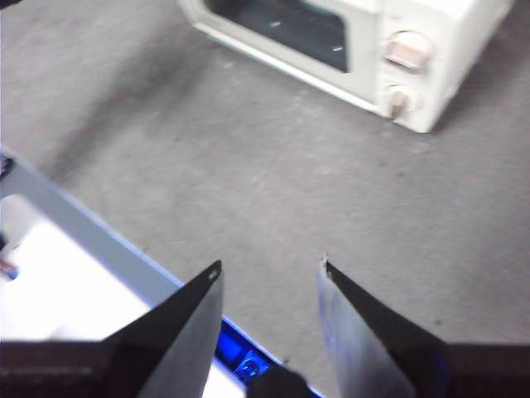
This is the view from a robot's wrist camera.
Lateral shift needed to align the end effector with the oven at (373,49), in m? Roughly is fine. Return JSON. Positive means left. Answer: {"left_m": -0.10}
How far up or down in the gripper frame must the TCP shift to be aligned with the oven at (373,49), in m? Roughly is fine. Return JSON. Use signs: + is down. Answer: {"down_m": -0.07}
